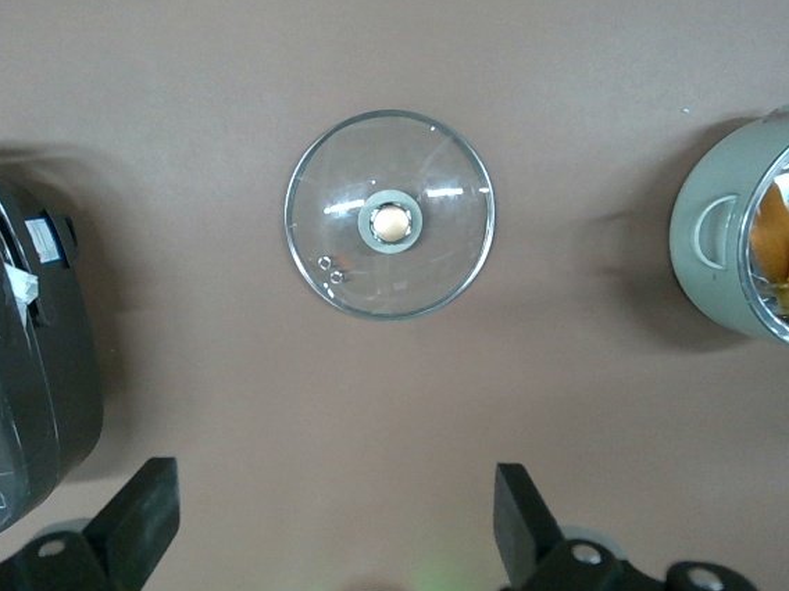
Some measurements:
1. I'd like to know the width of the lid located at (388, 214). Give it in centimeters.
About 24.2 cm, judging by the image.
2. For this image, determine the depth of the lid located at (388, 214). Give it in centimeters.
Roughly 58.1 cm from the viewpoint.
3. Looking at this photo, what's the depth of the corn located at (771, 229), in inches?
22.4 in or so.
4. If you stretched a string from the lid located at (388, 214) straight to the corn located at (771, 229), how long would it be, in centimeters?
40.9 cm or so.
